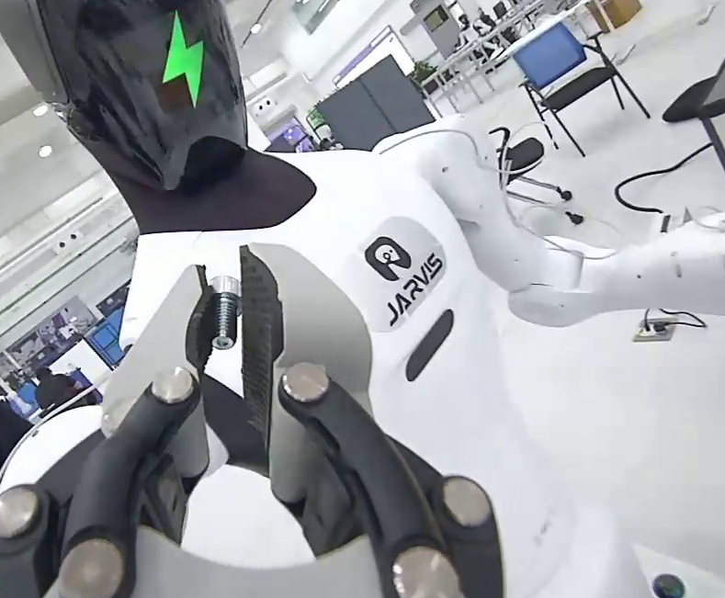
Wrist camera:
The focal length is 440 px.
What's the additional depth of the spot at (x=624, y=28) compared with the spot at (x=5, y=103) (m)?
1.0 metres
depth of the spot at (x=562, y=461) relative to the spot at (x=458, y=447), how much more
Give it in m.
1.1 metres
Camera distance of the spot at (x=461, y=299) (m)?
0.4 metres
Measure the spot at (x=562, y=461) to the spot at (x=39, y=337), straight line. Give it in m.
5.5 metres
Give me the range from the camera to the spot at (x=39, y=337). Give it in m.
4.7 metres
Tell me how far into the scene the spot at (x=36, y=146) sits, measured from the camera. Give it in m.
4.2 metres
